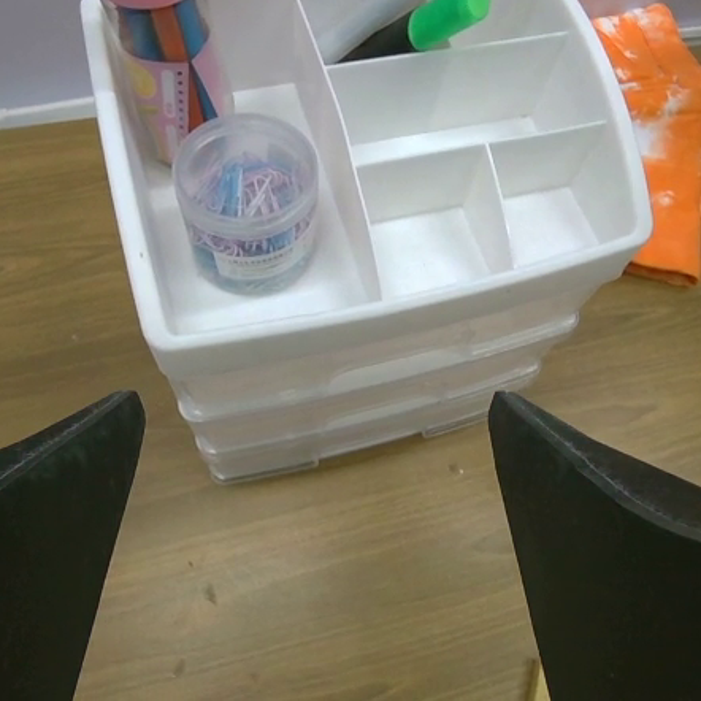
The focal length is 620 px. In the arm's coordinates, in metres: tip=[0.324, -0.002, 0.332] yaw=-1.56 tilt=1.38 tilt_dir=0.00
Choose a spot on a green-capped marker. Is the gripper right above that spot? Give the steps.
Green-capped marker: pixel (457, 10)
Spot straight below the gripper: (303, 577)
Gap right in the picture: about 0.059 m
Gap up in the picture: about 0.193 m
Picture right, in the arm's axes = (cos(yaw), sin(yaw)) = (cos(-1.56), sin(-1.56)) = (0.011, -1.000)
Picture up, in the arm's axes = (-sin(yaw), cos(yaw)) = (1.000, 0.011)
Move = gap right * picture right + gap up * picture up = 0.059 * (0.011, -1.000) + 0.193 * (1.000, 0.011) = (0.194, -0.057) m
Goal = tip + move = (0.324, -0.002) + (0.194, -0.057) = (0.518, -0.059) m
Length of the move = sqrt(0.194^2 + (-0.057)^2) = 0.202 m
Lined up (within 0.02 m)? 0.202 >= 0.02, so no
